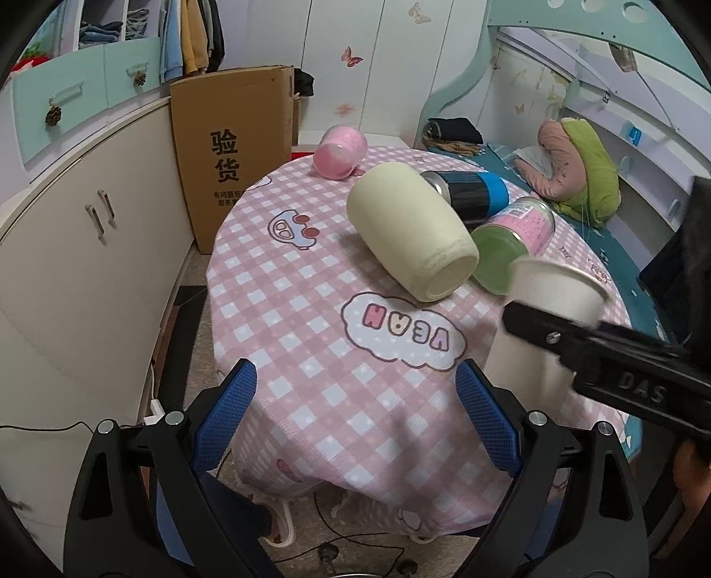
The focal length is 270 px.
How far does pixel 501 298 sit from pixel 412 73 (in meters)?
1.637

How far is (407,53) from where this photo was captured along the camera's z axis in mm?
1137

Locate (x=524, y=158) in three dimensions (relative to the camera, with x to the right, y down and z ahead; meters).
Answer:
(1.039, -0.791, 1.317)

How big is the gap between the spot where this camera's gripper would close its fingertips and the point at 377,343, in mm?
59

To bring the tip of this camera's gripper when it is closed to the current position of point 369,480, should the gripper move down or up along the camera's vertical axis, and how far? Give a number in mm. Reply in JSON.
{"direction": "down", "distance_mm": 73}

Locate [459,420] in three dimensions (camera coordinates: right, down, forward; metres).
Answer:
(0.067, 0.087, 0.153)

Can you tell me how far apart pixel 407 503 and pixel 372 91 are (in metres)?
1.760

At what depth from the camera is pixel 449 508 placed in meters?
0.112

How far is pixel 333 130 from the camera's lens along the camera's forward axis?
1.096 feet

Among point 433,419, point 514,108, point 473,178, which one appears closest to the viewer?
point 433,419

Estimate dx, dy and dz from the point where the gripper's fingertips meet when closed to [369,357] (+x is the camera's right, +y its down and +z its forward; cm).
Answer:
(0.9, 1.3, 4.9)

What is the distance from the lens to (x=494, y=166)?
1367mm

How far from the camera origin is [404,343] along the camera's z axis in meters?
0.190

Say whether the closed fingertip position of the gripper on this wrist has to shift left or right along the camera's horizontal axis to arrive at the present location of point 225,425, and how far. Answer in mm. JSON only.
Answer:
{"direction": "left", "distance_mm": 45}

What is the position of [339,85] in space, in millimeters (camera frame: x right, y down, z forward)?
(-99, -1165, 1270)

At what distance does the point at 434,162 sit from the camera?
45.0 cm

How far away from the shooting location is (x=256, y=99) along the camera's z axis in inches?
28.28

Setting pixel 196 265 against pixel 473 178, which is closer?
pixel 473 178

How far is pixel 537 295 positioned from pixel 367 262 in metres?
0.149

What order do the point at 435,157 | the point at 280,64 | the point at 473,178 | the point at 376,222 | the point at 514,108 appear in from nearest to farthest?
the point at 376,222
the point at 473,178
the point at 435,157
the point at 280,64
the point at 514,108

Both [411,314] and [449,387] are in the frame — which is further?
[411,314]

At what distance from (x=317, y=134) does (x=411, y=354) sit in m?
1.550

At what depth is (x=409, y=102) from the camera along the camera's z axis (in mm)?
1391

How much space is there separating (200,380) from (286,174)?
0.795 metres

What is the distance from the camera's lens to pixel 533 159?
4.168 feet

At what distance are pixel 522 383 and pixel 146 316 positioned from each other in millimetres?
1010

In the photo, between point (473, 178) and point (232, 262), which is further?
point (473, 178)
